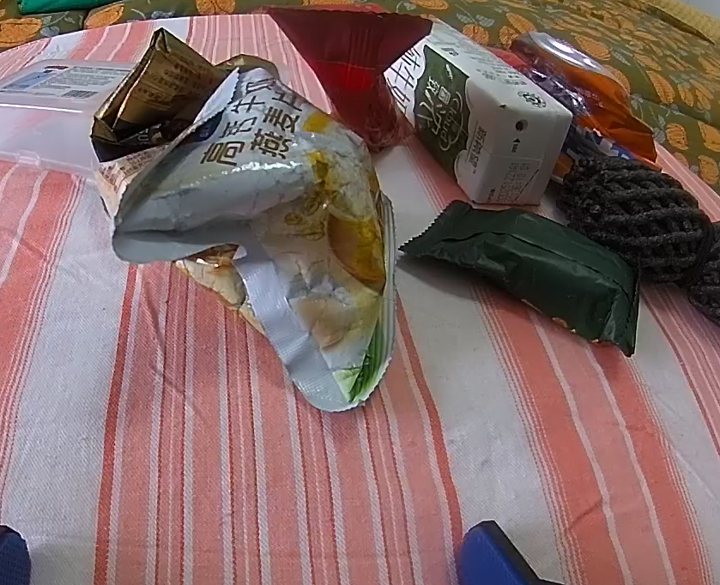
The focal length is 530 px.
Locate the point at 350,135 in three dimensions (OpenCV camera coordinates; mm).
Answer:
(-1, -42, 138)

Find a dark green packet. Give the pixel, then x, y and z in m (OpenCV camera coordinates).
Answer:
(531,267), at (0.056, -0.010, 0.166)

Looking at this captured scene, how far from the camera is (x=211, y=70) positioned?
0.174m

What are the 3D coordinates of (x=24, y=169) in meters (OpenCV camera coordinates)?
(-0.144, -0.062, 0.196)

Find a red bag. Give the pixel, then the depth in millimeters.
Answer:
(355, 65), 146 millimeters

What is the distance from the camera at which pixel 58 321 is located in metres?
0.139

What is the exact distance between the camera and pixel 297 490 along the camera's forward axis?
11.6cm

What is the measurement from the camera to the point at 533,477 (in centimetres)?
13.0

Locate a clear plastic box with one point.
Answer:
[42,112]

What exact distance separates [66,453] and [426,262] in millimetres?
130

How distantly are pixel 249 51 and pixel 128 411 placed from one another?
0.894 ft

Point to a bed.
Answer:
[677,74]

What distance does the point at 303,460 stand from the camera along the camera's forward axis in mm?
122

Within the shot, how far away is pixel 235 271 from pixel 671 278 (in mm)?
177

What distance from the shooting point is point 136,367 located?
0.434ft

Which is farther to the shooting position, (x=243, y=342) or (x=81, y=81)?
(x=81, y=81)

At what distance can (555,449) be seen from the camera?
0.138m

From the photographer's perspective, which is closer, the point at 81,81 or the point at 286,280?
the point at 286,280

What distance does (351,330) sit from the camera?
135 mm

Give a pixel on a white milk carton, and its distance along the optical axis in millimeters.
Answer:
(488, 117), 197 millimeters

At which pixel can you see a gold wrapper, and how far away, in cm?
(154, 91), 16.2 cm

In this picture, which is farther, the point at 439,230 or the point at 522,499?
the point at 439,230

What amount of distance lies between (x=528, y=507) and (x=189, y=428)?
0.090 m
